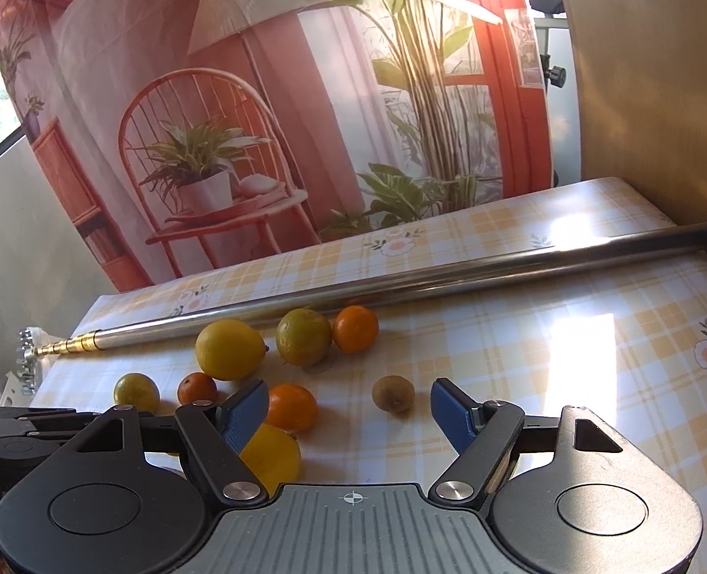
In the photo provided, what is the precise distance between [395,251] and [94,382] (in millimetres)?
425

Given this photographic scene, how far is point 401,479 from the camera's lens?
206 millimetres

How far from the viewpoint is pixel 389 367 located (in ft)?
0.920

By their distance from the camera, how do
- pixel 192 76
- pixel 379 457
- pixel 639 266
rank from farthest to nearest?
pixel 192 76, pixel 639 266, pixel 379 457

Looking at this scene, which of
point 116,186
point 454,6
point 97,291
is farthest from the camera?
point 97,291

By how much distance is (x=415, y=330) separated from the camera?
30.2 centimetres

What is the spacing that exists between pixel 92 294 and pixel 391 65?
1328mm

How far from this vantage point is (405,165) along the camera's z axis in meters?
0.673

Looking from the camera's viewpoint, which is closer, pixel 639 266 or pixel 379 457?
pixel 379 457

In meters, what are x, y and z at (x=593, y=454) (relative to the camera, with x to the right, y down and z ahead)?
(0.052, 0.035, 0.060)

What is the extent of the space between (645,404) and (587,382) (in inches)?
1.95

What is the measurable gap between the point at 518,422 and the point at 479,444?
1.6 cm

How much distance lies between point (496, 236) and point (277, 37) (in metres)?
0.510

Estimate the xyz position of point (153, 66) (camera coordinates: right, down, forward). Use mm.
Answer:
(-408, -459, 562)

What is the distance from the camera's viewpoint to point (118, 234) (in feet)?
2.838

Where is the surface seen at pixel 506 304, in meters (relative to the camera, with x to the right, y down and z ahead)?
(0.130, 0.014, 0.291)

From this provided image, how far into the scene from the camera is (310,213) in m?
0.779

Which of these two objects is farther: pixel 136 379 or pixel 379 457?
pixel 136 379

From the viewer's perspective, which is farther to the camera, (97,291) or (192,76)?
(97,291)

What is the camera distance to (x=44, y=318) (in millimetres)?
1044

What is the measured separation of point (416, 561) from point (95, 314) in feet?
2.325

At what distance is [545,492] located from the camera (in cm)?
5.1

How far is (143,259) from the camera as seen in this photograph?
2.999ft
